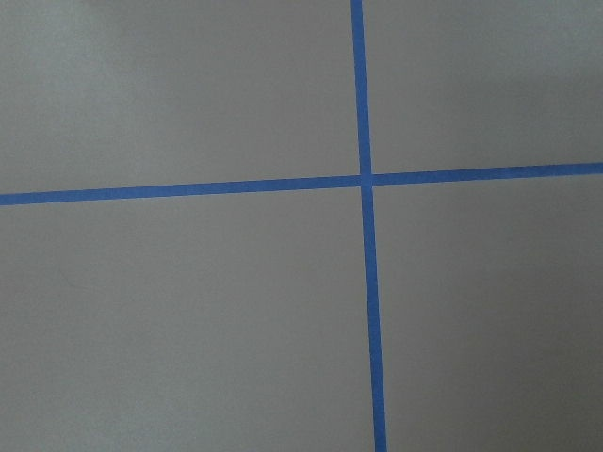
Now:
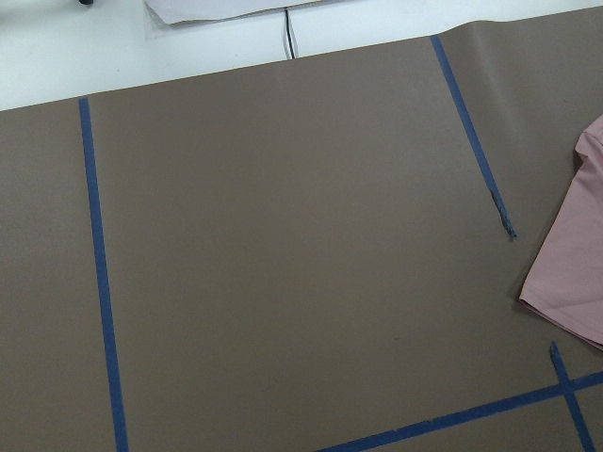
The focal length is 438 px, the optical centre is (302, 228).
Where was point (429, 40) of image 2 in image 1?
out of view
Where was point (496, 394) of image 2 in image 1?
out of view
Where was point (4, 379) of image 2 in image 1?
[247, 47]
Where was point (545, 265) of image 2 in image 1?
out of view
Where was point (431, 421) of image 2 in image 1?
out of view
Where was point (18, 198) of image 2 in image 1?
out of view
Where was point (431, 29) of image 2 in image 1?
out of view
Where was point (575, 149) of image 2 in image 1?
out of view
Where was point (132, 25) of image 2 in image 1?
out of view
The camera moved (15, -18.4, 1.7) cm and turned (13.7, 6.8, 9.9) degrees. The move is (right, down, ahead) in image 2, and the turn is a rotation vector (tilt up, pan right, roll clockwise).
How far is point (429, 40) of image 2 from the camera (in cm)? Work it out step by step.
Match in image 1: out of view, so can't triangulate
Depth ≈ 50.7 cm
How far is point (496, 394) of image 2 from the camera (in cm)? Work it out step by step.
Match in image 1: out of view, so can't triangulate
Depth ≈ 40.0 cm
